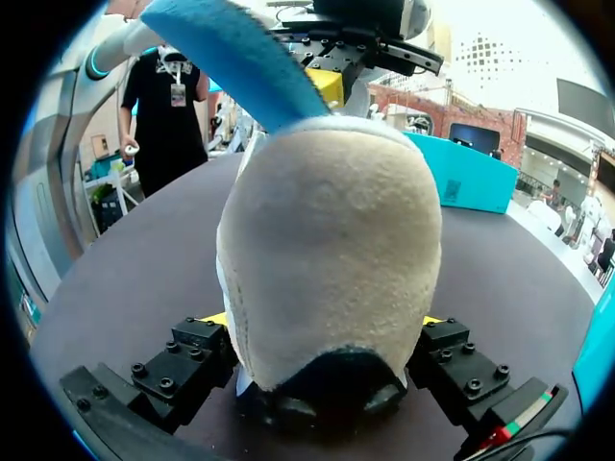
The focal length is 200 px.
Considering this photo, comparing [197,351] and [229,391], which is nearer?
[197,351]

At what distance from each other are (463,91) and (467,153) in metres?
6.443

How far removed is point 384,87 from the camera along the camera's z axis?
5080 mm

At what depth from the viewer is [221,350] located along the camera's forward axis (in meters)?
0.071

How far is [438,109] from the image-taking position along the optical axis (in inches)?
173.27

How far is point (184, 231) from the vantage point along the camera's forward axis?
229 millimetres

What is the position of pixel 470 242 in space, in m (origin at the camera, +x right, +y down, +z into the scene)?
(0.232, 0.010, 0.254)

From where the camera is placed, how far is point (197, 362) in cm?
5.3

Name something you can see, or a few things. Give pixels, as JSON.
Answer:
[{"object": "blue insole", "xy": [231, 58]}]

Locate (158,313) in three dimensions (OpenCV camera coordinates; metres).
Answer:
(-0.137, 0.065, 0.119)

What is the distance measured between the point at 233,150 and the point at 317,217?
131.83 inches

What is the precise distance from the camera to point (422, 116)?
183.91 inches

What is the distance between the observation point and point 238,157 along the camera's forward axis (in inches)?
28.21

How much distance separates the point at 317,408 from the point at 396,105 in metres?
7.041

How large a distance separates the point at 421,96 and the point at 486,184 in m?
6.456

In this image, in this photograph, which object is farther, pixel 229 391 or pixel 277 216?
pixel 229 391

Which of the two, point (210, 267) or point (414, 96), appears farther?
point (414, 96)

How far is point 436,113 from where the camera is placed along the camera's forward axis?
4.521 metres
